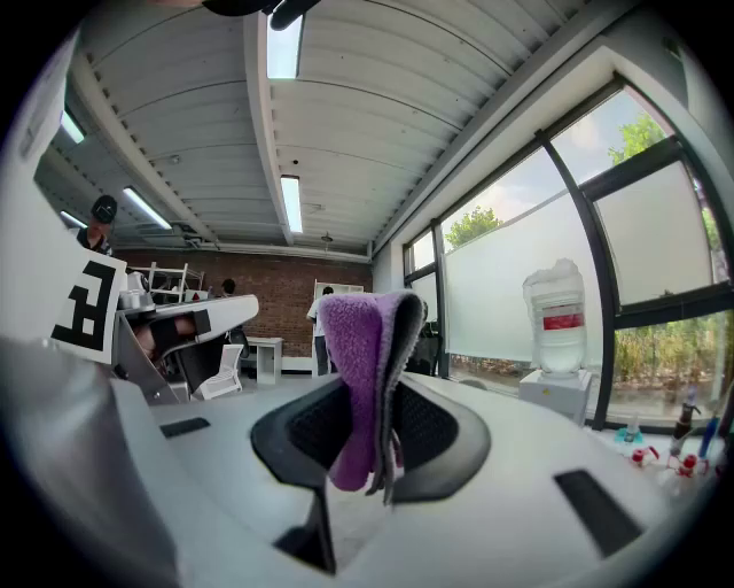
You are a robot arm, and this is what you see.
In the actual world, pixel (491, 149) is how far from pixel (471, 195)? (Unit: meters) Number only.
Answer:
0.60
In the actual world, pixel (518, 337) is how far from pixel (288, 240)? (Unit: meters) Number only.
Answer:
3.84
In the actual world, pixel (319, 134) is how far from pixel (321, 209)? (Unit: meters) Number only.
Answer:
1.31
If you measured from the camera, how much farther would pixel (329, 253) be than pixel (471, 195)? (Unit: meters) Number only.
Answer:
1.76
